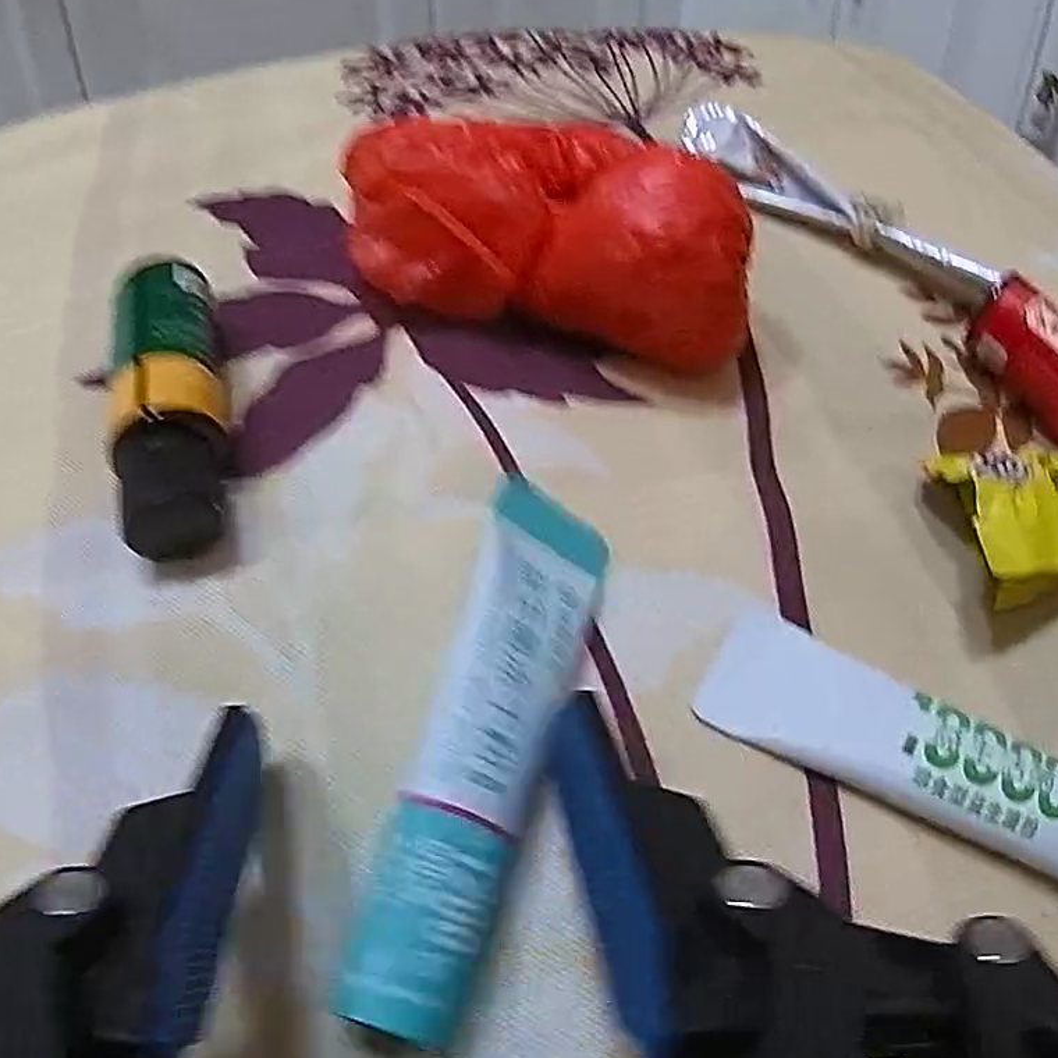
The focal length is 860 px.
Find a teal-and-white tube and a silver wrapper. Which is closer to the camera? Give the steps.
Teal-and-white tube: pixel (480, 766), depth ~ 11.5 cm
Silver wrapper: pixel (801, 188), depth ~ 20.9 cm
Depths: 11.5 < 20.9
Closer: teal-and-white tube
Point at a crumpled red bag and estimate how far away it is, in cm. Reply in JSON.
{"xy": [557, 237], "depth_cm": 16.6}
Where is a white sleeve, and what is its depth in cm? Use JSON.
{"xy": [952, 787], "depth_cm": 10.5}
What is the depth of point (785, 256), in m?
0.204
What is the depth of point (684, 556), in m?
0.147
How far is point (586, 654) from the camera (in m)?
0.137
